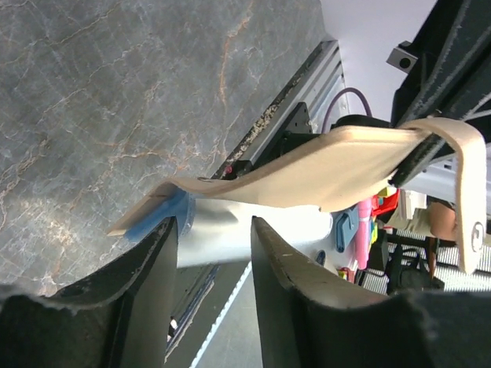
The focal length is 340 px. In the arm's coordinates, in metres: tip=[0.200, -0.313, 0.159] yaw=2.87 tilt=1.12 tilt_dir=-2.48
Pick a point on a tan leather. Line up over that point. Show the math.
Tan leather: at (334, 171)
Spot straight below the gripper: (213, 222)
Error right in the picture ~ -0.005 m (as if seen from straight overhead; perspective puts the point's pixel right of the landing spot)
Error up in the picture ~ 0.024 m
Picture right, in the arm's axes = (cos(yaw), sin(yaw)) = (cos(2.87), sin(2.87)) = (-0.963, 0.268)
Picture up, in the arm's axes = (-sin(yaw), cos(yaw)) = (-0.268, -0.963)
Move = error right * picture right + error up * picture up = -0.005 * (-0.963, 0.268) + 0.024 * (-0.268, -0.963) = (-0.002, -0.024) m
Goal = tip + move = (0.200, -0.313) + (-0.002, -0.024) = (0.198, -0.337) m
Length of the move = sqrt((-0.002)**2 + (-0.024)**2) = 0.024 m
Lined up before moving (within 0.02 m)? 0.024 >= 0.02, so no
